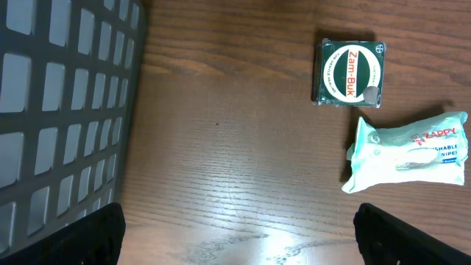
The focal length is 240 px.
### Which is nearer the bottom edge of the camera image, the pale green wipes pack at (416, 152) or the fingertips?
the fingertips

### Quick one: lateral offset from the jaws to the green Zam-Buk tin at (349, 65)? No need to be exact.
right: 11 centimetres

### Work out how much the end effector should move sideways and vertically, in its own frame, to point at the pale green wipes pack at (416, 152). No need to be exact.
right: 17 centimetres; down: 4 centimetres

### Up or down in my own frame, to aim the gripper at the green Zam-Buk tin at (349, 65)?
up

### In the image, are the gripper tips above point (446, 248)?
yes

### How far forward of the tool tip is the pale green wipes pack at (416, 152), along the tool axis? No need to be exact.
12 centimetres

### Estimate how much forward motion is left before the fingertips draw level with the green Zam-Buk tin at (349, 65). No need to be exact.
17 centimetres

